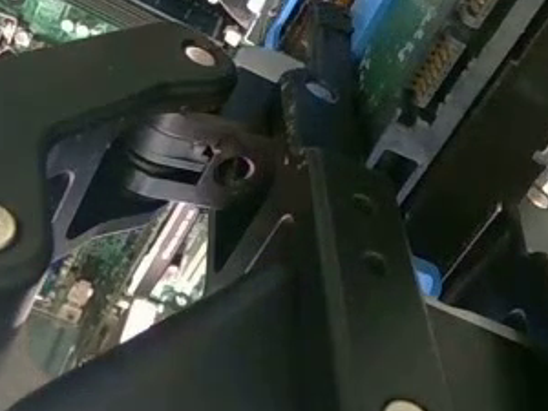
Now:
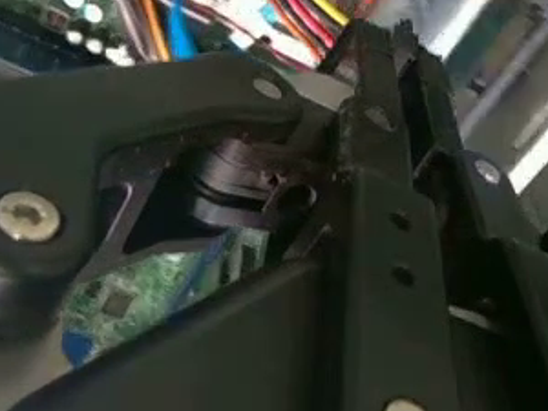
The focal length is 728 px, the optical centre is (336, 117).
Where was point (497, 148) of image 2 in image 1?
out of view
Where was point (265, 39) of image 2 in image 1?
out of view
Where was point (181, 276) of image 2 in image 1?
hidden
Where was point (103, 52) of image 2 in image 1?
out of view
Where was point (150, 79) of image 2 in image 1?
on the gripper
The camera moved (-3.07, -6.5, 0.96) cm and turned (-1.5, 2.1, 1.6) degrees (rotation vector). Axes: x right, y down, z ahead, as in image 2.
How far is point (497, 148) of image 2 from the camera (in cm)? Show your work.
In image 1: out of view, so can't triangulate
Depth by eye ≈ 19.5 cm
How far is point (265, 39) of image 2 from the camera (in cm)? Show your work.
In image 1: out of view, so can't triangulate
Depth by eye ≈ 26.7 cm
